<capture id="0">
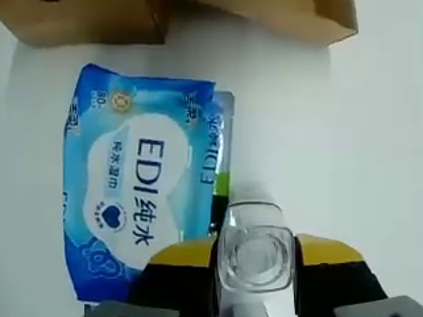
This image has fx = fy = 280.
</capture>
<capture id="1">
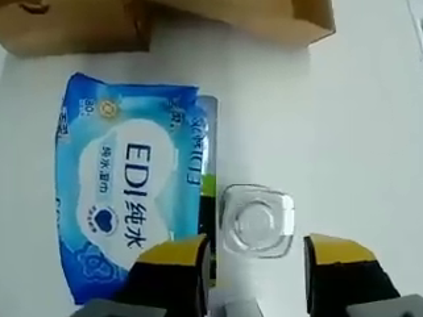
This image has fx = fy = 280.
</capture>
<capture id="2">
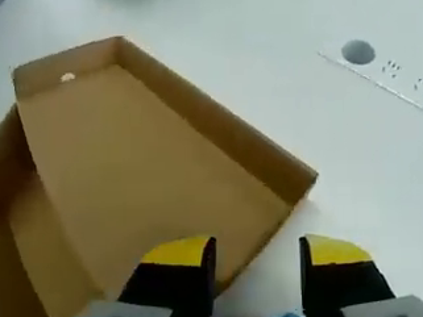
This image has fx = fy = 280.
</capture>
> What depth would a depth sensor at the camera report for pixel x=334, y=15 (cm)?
Roughly 30.6 cm from the viewpoint.
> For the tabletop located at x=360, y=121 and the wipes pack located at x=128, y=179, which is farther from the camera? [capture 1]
Looks like the tabletop.
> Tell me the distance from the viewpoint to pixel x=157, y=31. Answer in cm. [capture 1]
That's 23.6 cm.
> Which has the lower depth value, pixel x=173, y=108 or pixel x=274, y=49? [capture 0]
It looks like pixel x=173, y=108 is nearer.
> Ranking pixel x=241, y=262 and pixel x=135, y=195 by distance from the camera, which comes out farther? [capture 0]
The more distant is pixel x=135, y=195.
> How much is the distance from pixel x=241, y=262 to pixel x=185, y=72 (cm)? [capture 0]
Around 16.7 cm.
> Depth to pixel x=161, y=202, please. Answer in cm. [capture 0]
Pixel x=161, y=202 sits about 18.4 cm away.
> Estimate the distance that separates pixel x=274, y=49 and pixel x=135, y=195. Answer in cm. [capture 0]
Around 16.4 cm.
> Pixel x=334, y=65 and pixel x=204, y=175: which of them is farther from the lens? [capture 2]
Pixel x=334, y=65, I'd say.
